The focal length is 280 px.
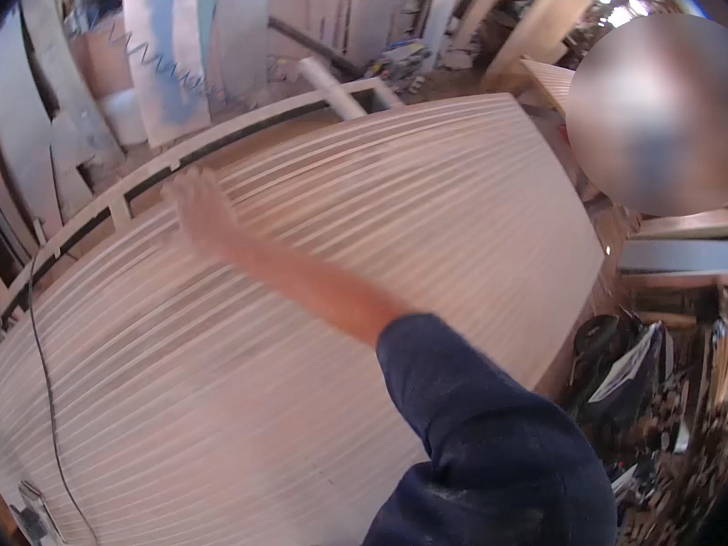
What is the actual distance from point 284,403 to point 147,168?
52.6 centimetres

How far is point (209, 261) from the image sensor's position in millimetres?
357

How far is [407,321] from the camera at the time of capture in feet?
0.917

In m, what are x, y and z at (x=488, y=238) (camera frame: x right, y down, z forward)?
(0.268, -0.073, 0.557)

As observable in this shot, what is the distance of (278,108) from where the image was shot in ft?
1.783

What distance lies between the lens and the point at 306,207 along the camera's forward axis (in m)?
0.449

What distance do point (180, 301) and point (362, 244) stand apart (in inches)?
12.07

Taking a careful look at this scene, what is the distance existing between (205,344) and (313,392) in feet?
0.598

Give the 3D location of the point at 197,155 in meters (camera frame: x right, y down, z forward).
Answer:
(-0.353, -0.254, 0.483)

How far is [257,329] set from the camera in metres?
0.393

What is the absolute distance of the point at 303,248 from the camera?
0.437 m

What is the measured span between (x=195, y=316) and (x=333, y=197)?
29.8cm

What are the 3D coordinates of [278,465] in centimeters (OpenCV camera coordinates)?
(-13.4, 30.9, 35.7)

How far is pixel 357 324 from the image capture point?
0.440 meters

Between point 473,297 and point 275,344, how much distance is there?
37.0 cm

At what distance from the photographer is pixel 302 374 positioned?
404 mm

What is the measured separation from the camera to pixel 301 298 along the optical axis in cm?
42.3
